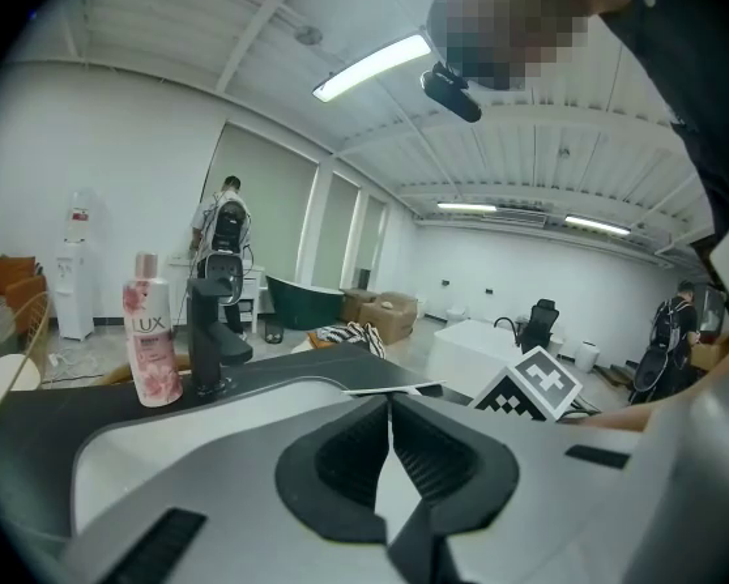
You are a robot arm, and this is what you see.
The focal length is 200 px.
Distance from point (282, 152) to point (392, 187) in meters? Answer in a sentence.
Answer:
The vector from point (392, 187) to point (282, 152) has a length of 2.27 metres.
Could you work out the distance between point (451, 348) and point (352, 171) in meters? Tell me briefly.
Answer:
The distance of point (451, 348) from point (352, 171) is about 3.40 metres.
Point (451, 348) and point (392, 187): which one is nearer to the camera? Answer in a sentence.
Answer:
Of point (451, 348) and point (392, 187), the camera is closer to point (451, 348).
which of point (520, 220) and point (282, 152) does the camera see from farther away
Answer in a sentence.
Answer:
Between point (520, 220) and point (282, 152), the object deeper in the scene is point (520, 220).
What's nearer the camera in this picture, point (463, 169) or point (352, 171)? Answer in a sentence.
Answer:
From the camera's viewpoint, the closer of point (463, 169) and point (352, 171) is point (463, 169).
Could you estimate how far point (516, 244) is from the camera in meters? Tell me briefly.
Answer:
The photo places point (516, 244) at a depth of 3.57 metres.
